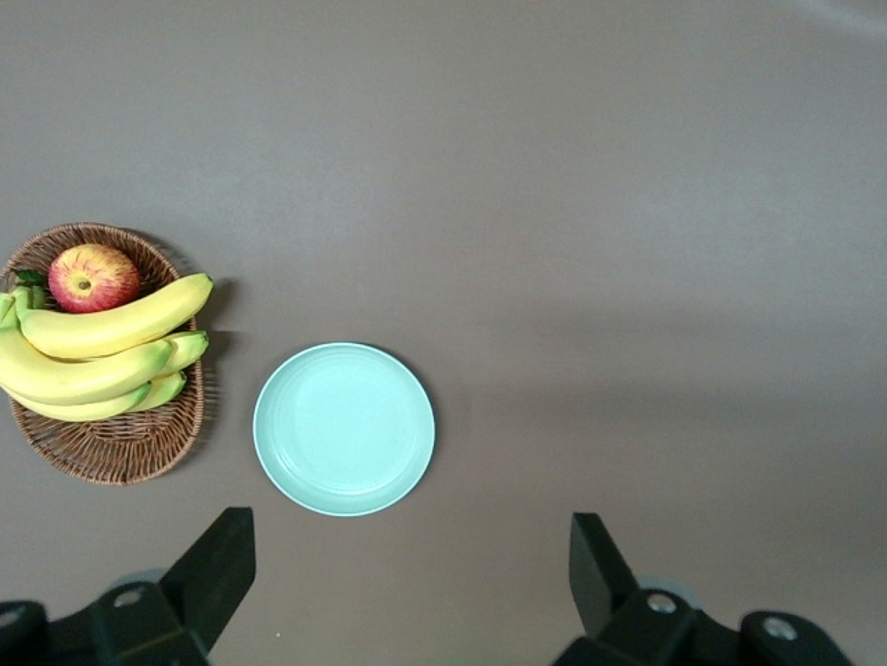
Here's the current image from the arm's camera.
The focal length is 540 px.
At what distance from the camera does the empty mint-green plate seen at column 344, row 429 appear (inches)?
24 inches.
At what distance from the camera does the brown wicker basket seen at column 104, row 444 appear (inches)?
24 inches.
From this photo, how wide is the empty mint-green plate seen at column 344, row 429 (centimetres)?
20 centimetres.
